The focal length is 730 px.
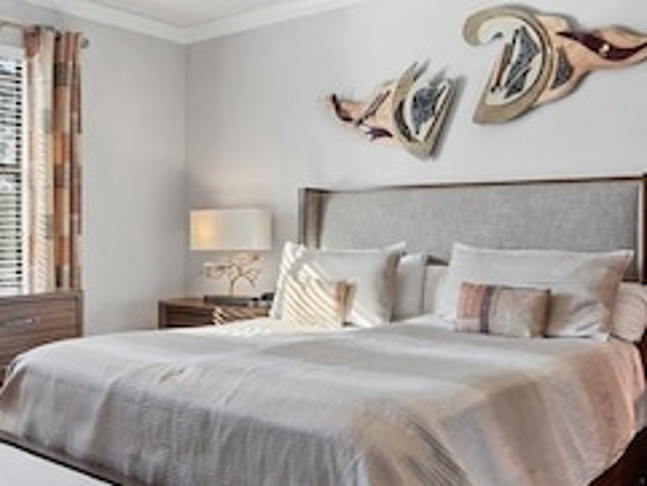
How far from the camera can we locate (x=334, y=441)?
71.5 inches

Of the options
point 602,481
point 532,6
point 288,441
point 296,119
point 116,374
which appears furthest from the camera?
point 296,119

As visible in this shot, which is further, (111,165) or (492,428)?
(111,165)

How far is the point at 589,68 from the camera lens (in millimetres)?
3704

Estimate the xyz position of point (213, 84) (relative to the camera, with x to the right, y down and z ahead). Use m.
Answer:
(-0.82, -1.17, 5.30)

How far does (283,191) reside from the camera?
16.2 feet

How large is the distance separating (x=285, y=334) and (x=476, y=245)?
48.6 inches

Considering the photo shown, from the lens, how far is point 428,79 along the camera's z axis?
13.9 ft

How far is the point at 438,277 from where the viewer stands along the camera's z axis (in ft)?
12.7

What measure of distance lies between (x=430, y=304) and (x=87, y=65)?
276 centimetres

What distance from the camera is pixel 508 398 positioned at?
2.24m

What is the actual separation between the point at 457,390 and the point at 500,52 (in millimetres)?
2420

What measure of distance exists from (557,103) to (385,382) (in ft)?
7.34

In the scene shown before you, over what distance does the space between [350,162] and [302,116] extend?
1.63 feet

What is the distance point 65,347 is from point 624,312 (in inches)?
91.7

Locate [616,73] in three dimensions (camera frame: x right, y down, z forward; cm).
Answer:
(141, -83, 366)

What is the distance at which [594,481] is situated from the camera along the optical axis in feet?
8.89

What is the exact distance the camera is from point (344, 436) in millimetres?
1814

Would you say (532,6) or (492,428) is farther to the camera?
(532,6)

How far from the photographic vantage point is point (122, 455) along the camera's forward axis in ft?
7.45

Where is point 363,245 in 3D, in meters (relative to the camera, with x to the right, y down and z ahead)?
(0.22, 0.01, 4.36)

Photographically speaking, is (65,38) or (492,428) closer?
(492,428)

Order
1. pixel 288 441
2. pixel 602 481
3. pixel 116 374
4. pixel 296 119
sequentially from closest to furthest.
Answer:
pixel 288 441, pixel 116 374, pixel 602 481, pixel 296 119
